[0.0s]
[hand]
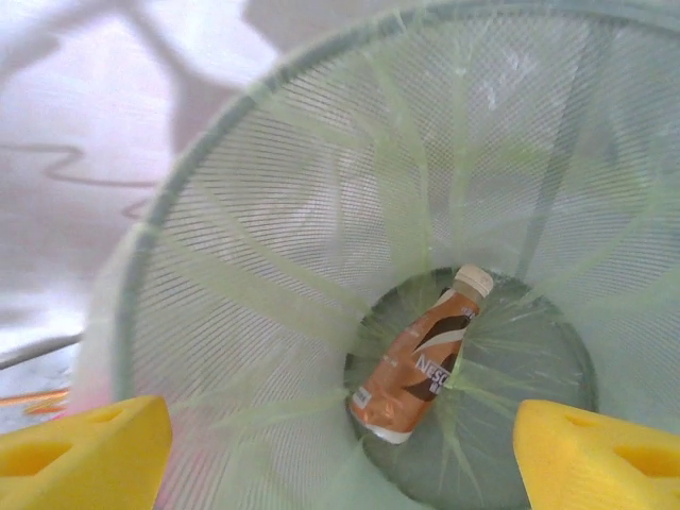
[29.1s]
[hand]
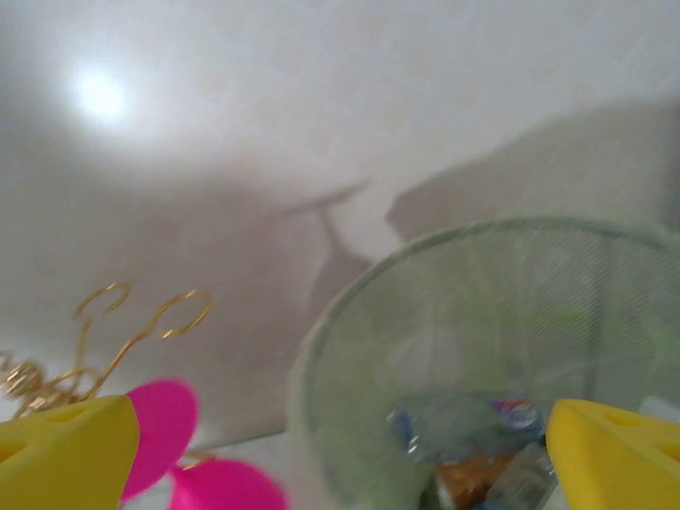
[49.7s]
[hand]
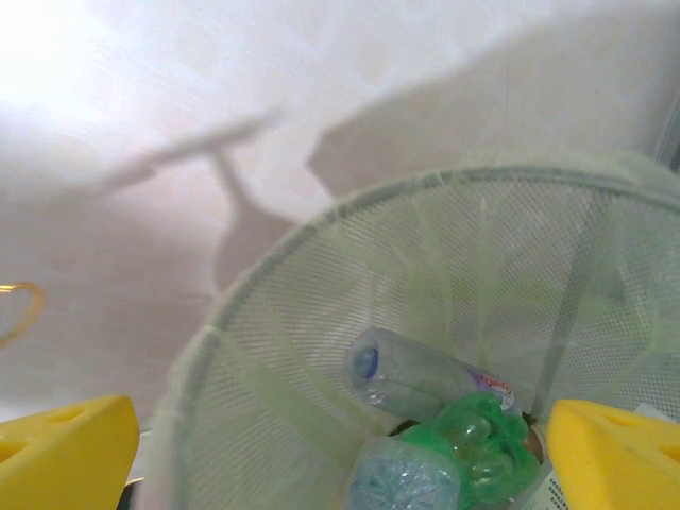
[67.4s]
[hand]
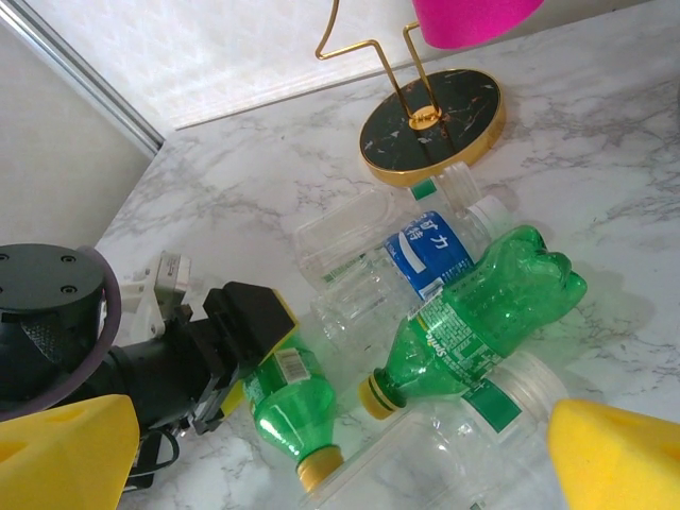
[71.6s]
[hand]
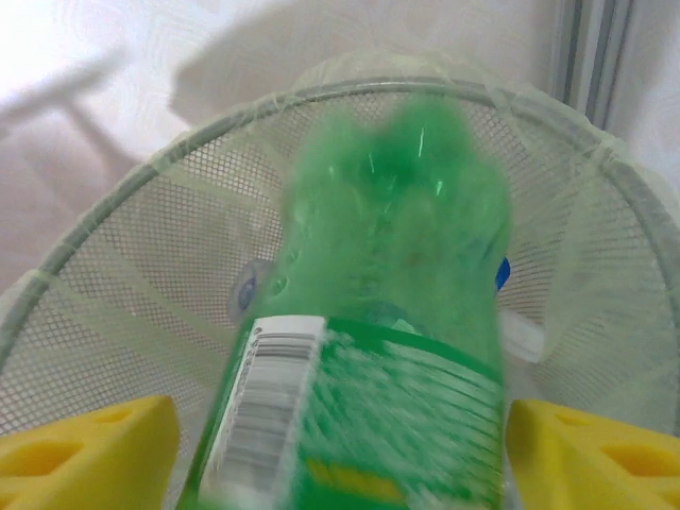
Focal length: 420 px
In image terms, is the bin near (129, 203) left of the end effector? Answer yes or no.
yes
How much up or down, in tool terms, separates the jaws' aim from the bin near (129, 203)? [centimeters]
0.3 cm up
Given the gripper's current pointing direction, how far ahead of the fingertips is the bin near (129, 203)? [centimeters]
approximately 15.2 cm
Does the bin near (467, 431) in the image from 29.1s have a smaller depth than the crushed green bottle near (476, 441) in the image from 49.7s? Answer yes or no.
no
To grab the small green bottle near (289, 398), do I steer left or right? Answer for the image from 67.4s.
left
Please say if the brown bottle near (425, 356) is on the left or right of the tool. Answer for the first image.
right
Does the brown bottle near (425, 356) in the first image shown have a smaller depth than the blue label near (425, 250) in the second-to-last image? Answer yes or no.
no
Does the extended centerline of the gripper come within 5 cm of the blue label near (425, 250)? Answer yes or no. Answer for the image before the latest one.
no
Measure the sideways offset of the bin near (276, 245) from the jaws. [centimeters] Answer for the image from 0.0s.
4.1 cm to the left
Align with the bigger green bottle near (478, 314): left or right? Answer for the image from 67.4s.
right
